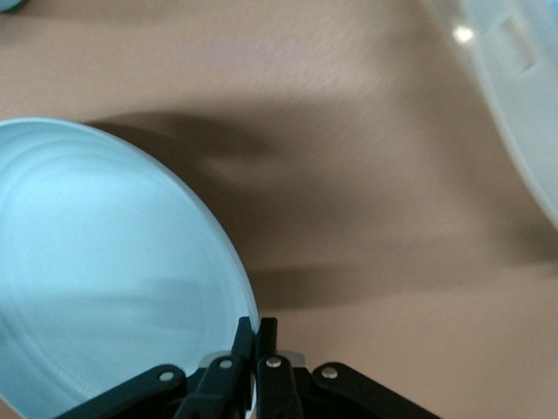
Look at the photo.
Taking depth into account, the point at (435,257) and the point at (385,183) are 5.5 cm apart.
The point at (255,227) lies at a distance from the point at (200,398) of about 11.2 cm.
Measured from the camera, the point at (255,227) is 19.5 cm away.
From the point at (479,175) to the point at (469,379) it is 13.9 cm.
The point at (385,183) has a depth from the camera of 18.5 cm.
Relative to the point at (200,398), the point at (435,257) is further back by 10.5 cm.
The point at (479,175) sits 18.2 cm from the camera.
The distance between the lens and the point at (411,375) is 22.4 cm.
